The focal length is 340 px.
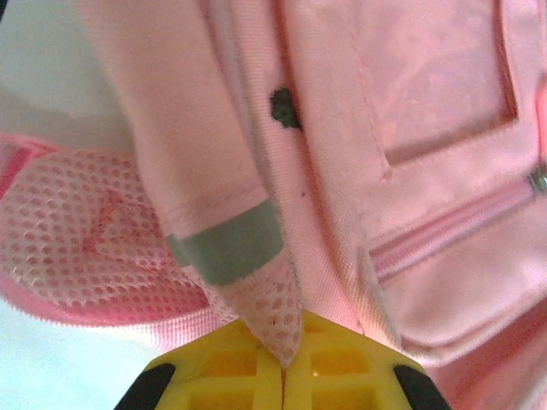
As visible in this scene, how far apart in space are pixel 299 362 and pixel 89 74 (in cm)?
11.4

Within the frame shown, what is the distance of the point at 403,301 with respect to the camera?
0.173 meters

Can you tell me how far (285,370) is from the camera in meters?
0.065

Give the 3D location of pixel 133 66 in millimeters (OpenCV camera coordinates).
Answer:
(-43, -43, 103)

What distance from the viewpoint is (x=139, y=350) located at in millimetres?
127

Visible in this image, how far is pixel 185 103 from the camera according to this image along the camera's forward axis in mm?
106

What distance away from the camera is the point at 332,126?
0.145 metres

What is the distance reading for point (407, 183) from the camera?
16.7cm

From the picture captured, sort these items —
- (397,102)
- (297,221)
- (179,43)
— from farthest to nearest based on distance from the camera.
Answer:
1. (397,102)
2. (297,221)
3. (179,43)

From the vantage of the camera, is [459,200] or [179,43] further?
[459,200]

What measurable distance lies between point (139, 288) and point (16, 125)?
6.7 centimetres

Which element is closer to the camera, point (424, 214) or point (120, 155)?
point (120, 155)

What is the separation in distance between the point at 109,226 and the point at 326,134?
0.091 m

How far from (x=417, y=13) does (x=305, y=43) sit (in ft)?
0.242

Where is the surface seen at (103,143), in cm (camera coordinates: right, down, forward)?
(-6.0, -2.2, 11.9)

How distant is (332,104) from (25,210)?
117 mm

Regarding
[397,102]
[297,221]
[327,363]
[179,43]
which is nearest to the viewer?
[327,363]

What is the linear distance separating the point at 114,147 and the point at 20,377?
84mm

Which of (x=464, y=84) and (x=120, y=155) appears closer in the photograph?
(x=120, y=155)

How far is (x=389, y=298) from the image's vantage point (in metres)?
0.168

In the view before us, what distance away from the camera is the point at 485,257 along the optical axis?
0.639 ft

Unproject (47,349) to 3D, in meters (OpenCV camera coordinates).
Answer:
(-0.078, 0.050, 0.117)

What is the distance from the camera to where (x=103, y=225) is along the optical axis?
10.8cm
